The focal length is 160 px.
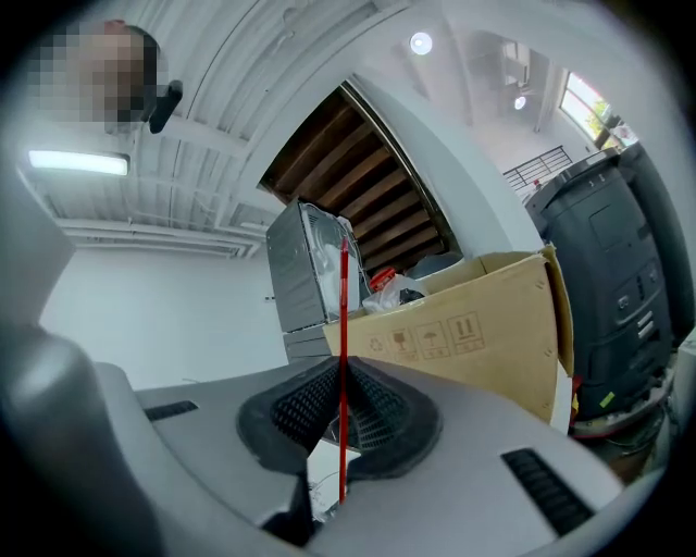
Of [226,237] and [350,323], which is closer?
[350,323]

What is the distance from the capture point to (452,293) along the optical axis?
0.250 m

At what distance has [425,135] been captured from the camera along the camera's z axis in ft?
1.891

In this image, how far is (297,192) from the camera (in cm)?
178.5

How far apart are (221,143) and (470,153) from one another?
71.05 inches

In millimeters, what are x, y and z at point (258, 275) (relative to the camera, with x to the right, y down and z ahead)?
(-1589, -13, 2762)

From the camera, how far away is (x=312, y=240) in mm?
1000

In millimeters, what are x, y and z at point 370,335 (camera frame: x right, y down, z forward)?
(53, 133, 356)

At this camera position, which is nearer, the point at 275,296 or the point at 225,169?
the point at 275,296

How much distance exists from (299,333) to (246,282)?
212.2cm

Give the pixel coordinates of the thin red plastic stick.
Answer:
(343, 360)

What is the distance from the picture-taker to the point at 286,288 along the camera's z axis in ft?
3.578

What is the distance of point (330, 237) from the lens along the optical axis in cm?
114.2

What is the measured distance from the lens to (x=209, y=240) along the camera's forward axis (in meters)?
1.937

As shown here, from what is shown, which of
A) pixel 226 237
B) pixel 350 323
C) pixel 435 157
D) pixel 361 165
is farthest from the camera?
pixel 226 237

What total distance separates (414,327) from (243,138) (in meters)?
2.051

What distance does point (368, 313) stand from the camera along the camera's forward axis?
25.40 inches

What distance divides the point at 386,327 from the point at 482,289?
0.633 ft
